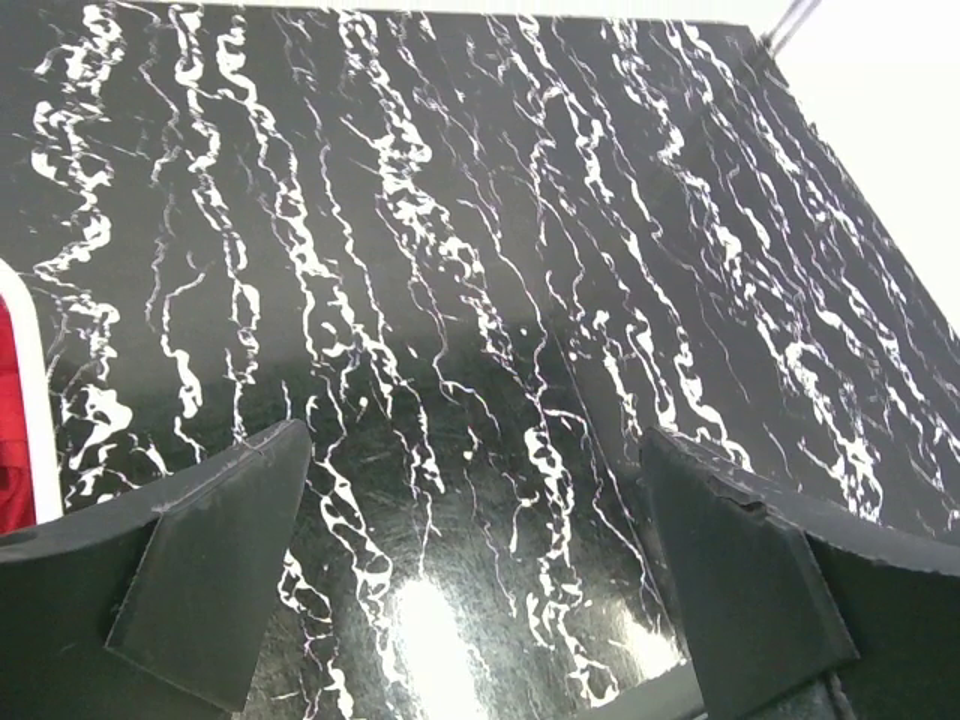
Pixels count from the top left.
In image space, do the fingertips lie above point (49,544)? Yes.
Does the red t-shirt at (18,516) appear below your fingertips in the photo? Yes.
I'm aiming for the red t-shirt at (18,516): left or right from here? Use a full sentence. Horizontally, the red t-shirt at (18,516) is offset from the gripper to the left.
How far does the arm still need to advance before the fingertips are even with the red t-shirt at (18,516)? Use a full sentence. Counting only the direction the gripper points, the red t-shirt at (18,516) is ahead of the jaw tips by 4.6cm.
